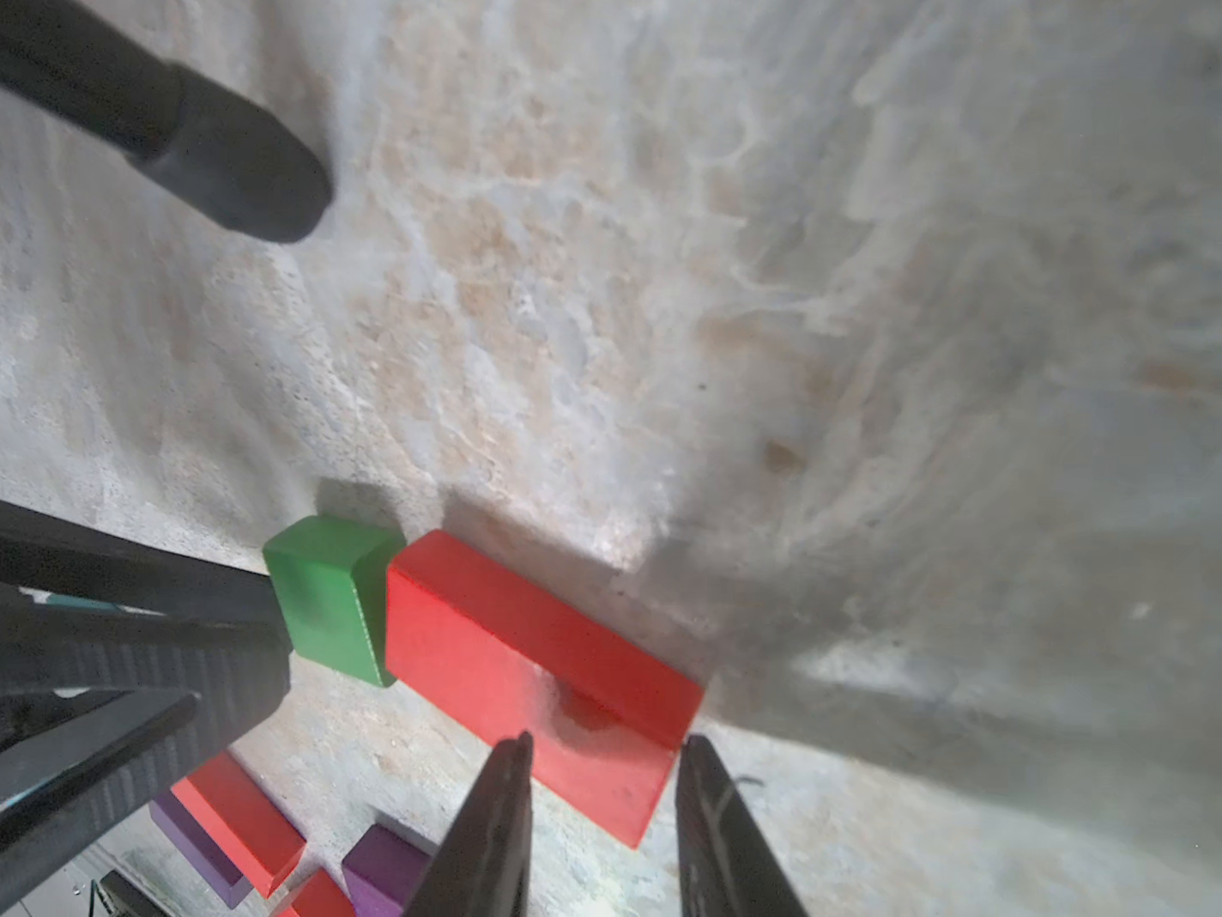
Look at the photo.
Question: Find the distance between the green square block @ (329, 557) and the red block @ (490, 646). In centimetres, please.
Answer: 4.3

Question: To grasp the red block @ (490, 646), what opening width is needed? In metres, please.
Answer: 0.031

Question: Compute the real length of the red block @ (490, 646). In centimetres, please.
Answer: 6.1

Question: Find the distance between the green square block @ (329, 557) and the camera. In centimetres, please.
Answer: 12.2

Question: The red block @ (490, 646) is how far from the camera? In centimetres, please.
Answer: 10.4

